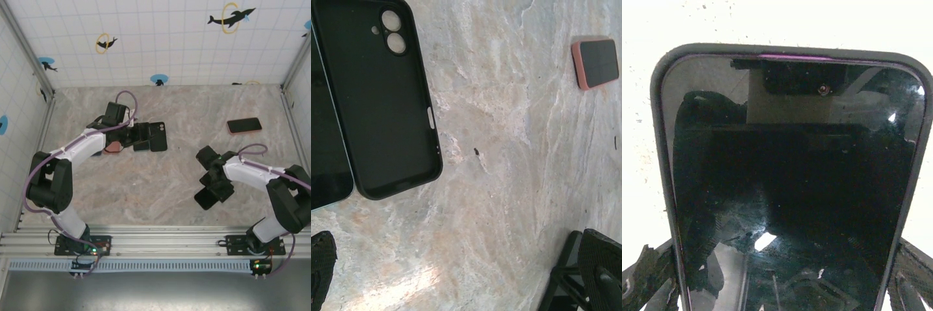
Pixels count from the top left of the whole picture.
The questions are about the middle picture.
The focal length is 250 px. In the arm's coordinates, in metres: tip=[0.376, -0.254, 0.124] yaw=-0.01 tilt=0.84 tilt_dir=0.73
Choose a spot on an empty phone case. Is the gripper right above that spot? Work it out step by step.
Empty phone case: at (376, 97)
Spot straight below the gripper: (356, 208)
Offset right in the picture ≈ 0.012 m
Offset up in the picture ≈ 0.083 m
Picture right, in the arm's axes = (cos(yaw), sin(yaw)) = (cos(-0.01), sin(-0.01)) = (1.000, -0.010)
Picture up, in the arm's axes = (-sin(yaw), cos(yaw)) = (0.010, 1.000)
Move = offset right · picture right + offset up · picture up = 0.012 · (1.000, -0.010) + 0.083 · (0.010, 1.000) = (0.013, 0.083) m
New position = tip + move = (0.376, -0.254) + (0.013, 0.083) = (0.389, -0.171) m
Distance to move = √(0.013² + 0.083²) = 0.084 m
Lined up (within 0.02 m)? 0.084 ≥ 0.02, so no
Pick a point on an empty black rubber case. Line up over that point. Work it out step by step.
Empty black rubber case: at (386, 110)
Spot straight below the gripper: (356, 208)
Offset right in the picture ≈ 0.020 m
Offset up in the picture ≈ 0.074 m
Picture right, in the arm's axes = (cos(yaw), sin(yaw)) = (cos(-0.01), sin(-0.01)) = (1.000, -0.010)
Picture up, in the arm's axes = (-sin(yaw), cos(yaw)) = (0.010, 1.000)
Move = offset right · picture right + offset up · picture up = 0.020 · (1.000, -0.010) + 0.074 · (0.010, 1.000) = (0.021, 0.074) m
New position = tip + move = (0.376, -0.254) + (0.021, 0.074) = (0.397, -0.180) m
Distance to move = √(0.021² + 0.074²) = 0.077 m
Lined up before the move (within 0.02 m)? 0.077 ≥ 0.02, so no
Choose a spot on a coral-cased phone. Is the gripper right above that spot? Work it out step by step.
Coral-cased phone: at (597, 61)
Spot straight below the gripper: (356, 208)
Offset right in the picture ≈ 0.368 m
Offset up in the picture ≈ 0.200 m
Picture right, in the arm's axes = (cos(yaw), sin(yaw)) = (cos(-0.01), sin(-0.01)) = (1.000, -0.010)
Picture up, in the arm's axes = (-sin(yaw), cos(yaw)) = (0.010, 1.000)
Move = offset right · picture right + offset up · picture up = 0.368 · (1.000, -0.010) + 0.200 · (0.010, 1.000) = (0.370, 0.196) m
New position = tip + move = (0.376, -0.254) + (0.370, 0.196) = (0.746, -0.058) m
Distance to move = √(0.370² + 0.196²) = 0.419 m
Lined up (within 0.02 m)? 0.419 ≥ 0.02, so no
